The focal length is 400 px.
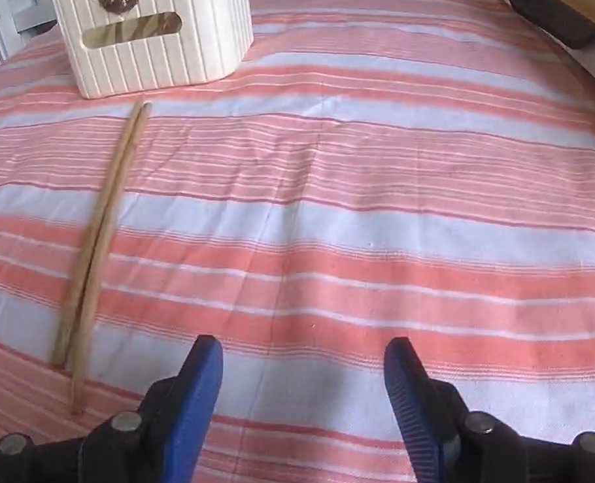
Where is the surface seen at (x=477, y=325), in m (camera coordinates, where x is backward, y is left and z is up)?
(-0.144, -0.070, -0.033)

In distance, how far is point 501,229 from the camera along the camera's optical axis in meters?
0.18

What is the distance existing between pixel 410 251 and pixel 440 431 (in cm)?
10.7

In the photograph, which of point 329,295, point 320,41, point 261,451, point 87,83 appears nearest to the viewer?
point 261,451

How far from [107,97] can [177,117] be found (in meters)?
0.11

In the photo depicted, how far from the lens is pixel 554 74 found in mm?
312

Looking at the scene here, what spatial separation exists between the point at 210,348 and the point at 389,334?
0.07m

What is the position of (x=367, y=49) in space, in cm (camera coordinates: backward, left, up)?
(-33.0, -6.3, 17.4)

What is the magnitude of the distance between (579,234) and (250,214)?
0.17 meters

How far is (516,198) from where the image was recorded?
0.19m

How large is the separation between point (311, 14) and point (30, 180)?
1.206 ft

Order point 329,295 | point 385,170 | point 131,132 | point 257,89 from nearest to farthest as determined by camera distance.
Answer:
point 329,295
point 385,170
point 131,132
point 257,89

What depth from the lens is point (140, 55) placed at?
0.29 meters

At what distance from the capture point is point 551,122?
0.805 ft

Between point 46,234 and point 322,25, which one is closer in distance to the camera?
point 46,234

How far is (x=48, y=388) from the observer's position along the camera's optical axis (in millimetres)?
134

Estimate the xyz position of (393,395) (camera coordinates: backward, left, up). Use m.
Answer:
(-0.107, -0.027, -0.044)

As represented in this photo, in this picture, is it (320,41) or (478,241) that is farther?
(320,41)

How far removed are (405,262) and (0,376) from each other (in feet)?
0.62

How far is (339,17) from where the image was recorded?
422 millimetres

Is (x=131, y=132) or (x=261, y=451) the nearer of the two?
(x=261, y=451)

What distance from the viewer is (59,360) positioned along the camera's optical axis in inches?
5.65

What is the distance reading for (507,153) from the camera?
0.22 meters
